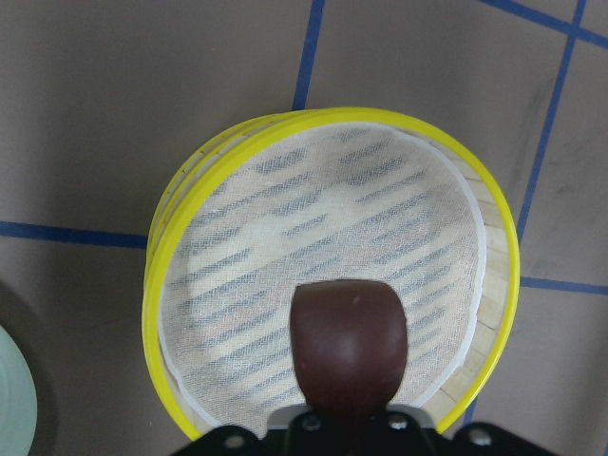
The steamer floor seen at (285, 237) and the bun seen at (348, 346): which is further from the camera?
The steamer floor.
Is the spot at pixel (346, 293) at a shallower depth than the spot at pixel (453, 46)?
Yes.
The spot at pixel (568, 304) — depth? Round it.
47 centimetres.
